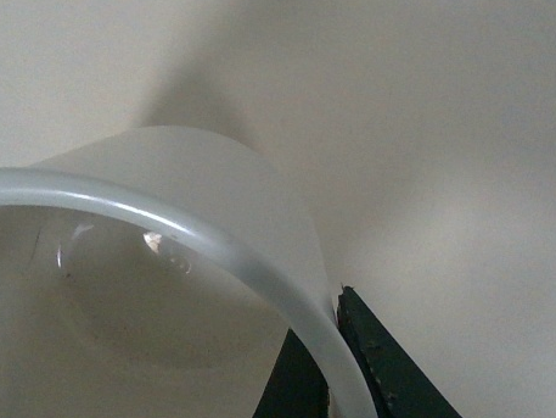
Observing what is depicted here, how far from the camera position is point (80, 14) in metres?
0.163

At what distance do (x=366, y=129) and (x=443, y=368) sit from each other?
89mm

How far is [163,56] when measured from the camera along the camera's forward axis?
163mm

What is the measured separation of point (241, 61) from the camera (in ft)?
0.526

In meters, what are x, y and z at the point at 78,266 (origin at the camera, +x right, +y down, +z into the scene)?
(-0.064, 0.018, 0.155)

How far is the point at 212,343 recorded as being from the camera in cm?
16.2

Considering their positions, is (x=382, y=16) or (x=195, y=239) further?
(x=382, y=16)

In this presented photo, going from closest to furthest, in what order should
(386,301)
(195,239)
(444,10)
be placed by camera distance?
(195,239) < (444,10) < (386,301)

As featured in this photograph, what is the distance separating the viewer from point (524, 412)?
174mm

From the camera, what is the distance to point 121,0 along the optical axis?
0.527ft

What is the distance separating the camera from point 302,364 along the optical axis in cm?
7.5

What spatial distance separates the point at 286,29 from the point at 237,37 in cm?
1.6

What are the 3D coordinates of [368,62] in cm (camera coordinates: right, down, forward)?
(2.9, -4.8, 15.6)

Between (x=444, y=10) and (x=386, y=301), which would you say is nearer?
(x=444, y=10)

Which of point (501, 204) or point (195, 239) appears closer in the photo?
point (195, 239)

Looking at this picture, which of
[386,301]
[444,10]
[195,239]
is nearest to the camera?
[195,239]

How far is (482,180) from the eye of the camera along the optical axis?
16.0cm

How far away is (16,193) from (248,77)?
110 millimetres

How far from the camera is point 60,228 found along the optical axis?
0.496ft

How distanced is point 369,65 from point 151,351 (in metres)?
0.116

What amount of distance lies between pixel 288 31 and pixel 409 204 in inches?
2.76

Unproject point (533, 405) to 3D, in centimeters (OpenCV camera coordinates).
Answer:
(9.0, 6.9, 17.3)

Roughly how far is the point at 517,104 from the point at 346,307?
0.103 metres
